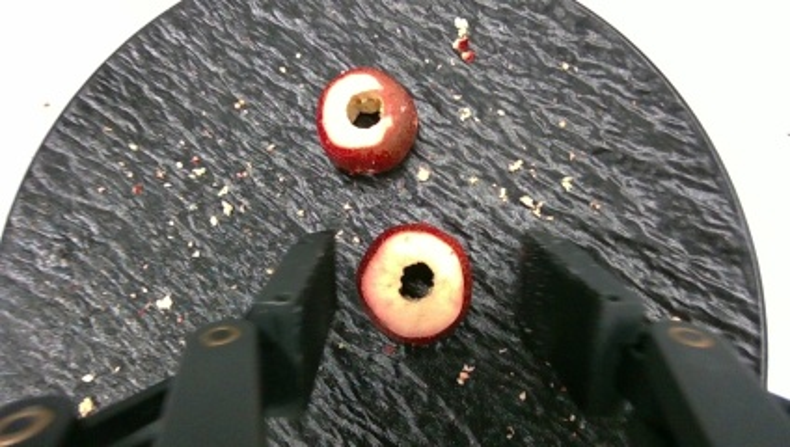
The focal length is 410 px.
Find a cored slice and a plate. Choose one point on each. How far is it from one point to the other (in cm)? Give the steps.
Cored slice: at (416, 284), depth ≈ 10.5 cm
Plate: at (617, 151), depth ≈ 11.0 cm
Difference in the image plane ≈ 6.5 cm
Depth difference = 11.0 - 10.5 = 0.5 cm
Distance = √(difference in the image plane² + depth difference²) = √(6.5² + 0.5²) = 6.5 cm
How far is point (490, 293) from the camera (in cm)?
11.6
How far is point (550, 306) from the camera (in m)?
0.08
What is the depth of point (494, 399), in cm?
11.2
